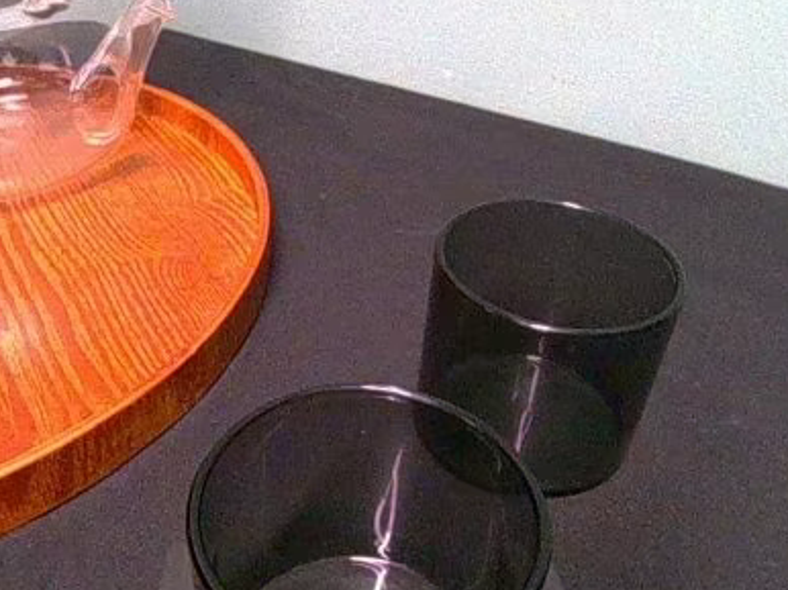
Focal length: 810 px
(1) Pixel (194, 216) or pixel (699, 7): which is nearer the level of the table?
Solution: Pixel (194, 216) is lower.
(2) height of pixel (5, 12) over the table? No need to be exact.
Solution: Its height is 8 cm.
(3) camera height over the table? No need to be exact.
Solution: It's 17 cm up.
